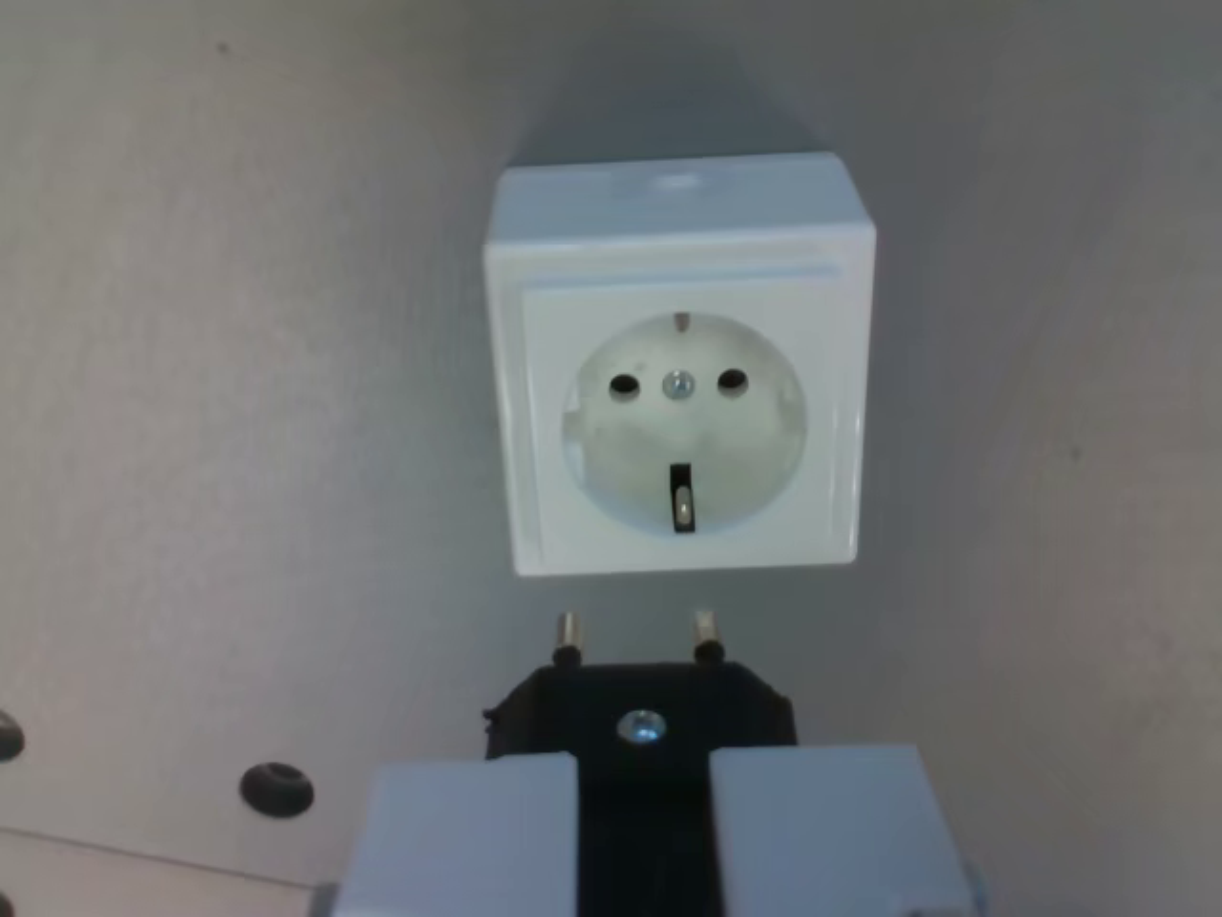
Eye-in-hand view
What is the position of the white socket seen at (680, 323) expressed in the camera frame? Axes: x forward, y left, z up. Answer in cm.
(18.2, -1.0, 2.3)
